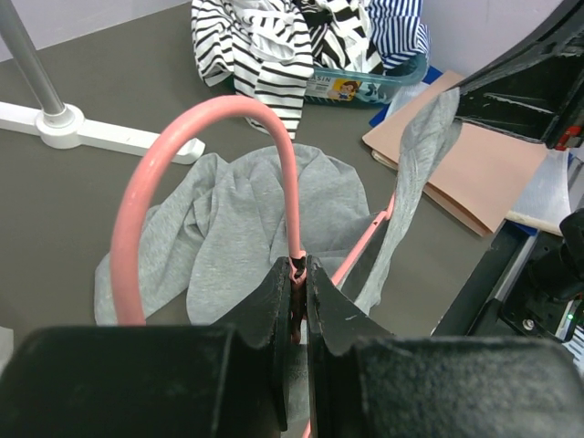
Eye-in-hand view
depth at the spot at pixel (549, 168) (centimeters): 61
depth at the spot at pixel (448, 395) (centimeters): 3
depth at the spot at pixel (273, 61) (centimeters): 48
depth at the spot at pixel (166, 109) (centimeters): 54
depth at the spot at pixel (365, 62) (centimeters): 59
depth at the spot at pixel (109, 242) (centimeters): 41
